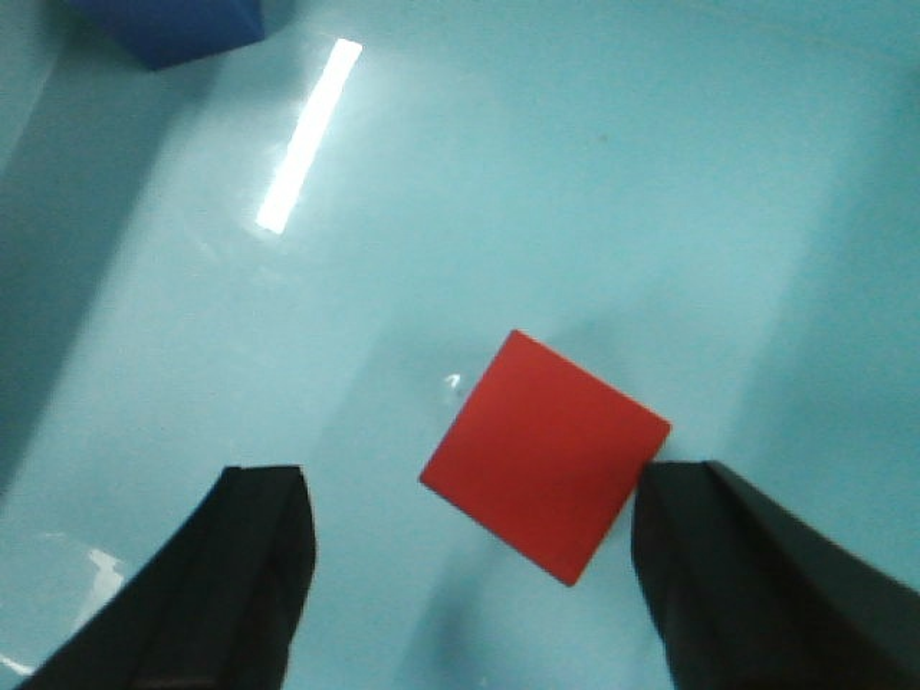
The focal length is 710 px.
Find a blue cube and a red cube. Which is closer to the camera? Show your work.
Blue cube: pixel (189, 29), depth ≈ 19.2 cm
Red cube: pixel (546, 453), depth ≈ 13.4 cm
Comparison: 13.4 < 19.2
Closer to the camera: red cube
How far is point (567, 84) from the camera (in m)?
0.191
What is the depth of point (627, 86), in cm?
18.8
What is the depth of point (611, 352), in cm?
17.8
